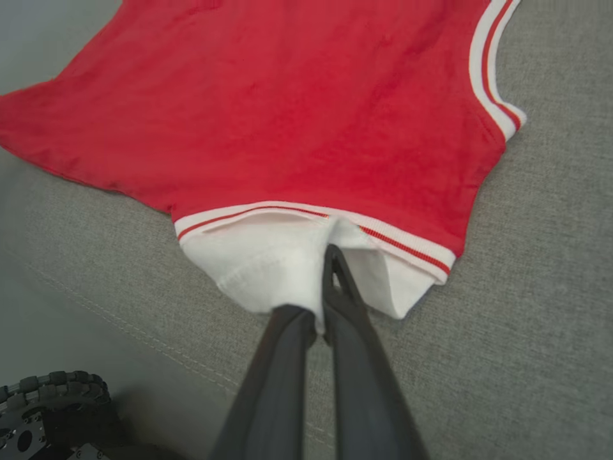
Query: What is the distance between the camera and pixel (141, 193)? Answer in centimetres. Roughly is fine.
Result: 23
Query: how far between pixel (571, 280) and pixel (106, 128)
Answer in centimetres. Roughly is fine.
Result: 34
Query: Camera distance of pixel (594, 324)? Answer in centimetres. Roughly is fine.
Result: 12
Query: Estimate depth: pixel (538, 173). Answer in centimetres. Roughly is fine.
Result: 15
